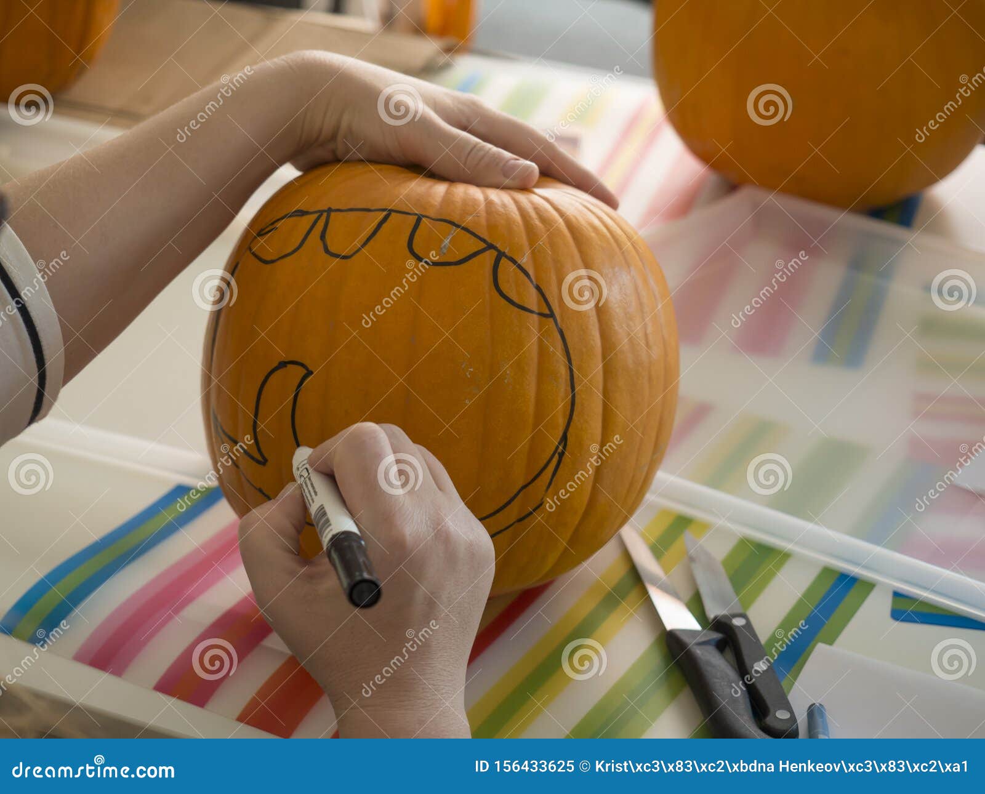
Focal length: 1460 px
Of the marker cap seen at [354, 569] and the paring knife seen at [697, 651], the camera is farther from the paring knife.
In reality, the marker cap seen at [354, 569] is 1.5 cm wide.
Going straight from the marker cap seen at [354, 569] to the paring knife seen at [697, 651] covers 28.0 cm.
